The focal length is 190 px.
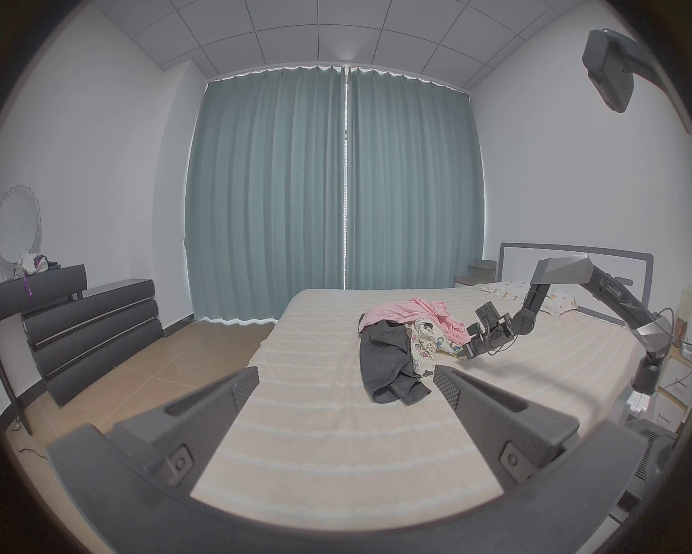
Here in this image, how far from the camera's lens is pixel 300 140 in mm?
1529

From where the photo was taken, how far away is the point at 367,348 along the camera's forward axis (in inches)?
22.37

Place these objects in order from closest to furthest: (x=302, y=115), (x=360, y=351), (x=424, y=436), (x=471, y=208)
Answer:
(x=424, y=436) → (x=360, y=351) → (x=302, y=115) → (x=471, y=208)

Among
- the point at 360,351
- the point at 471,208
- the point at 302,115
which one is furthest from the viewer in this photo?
the point at 471,208

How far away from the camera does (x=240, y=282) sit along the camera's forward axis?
171.0cm

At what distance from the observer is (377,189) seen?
1.674 metres

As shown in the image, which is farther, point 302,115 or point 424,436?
point 302,115

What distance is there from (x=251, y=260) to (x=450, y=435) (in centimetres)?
186.6

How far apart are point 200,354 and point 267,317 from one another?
73.6 centimetres

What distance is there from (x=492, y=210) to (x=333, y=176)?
177.0cm

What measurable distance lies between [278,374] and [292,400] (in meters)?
0.118

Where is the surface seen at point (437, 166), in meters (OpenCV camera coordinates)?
(0.973, -1.171, 1.683)

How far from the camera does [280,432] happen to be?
0.289 m

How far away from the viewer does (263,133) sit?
1487 mm

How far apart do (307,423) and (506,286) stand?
5.384 ft

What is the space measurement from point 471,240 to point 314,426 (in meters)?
2.296

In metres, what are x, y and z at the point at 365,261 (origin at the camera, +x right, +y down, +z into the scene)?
(0.191, -0.152, 1.775)

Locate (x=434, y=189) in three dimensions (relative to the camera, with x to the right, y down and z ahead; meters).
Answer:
(0.922, -0.910, 1.712)

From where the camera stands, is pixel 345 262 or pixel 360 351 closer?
pixel 360 351

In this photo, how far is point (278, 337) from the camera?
706mm

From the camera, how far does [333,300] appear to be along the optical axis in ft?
4.032

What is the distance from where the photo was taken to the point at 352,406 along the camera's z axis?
37.0 centimetres
